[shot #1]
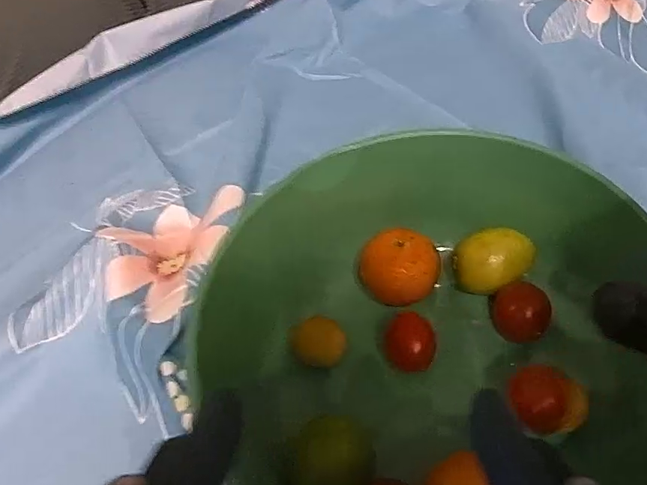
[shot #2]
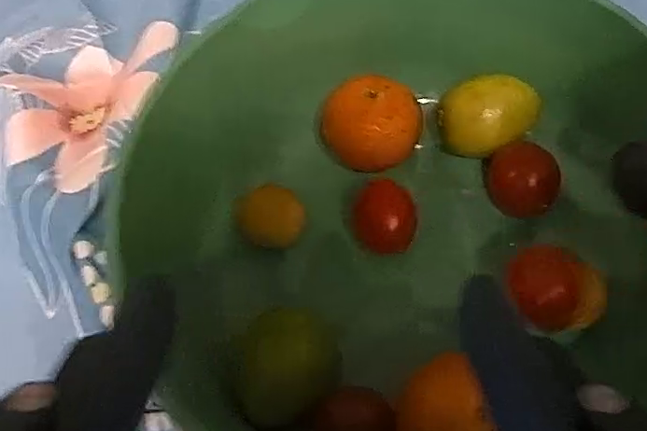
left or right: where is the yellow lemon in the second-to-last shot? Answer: right
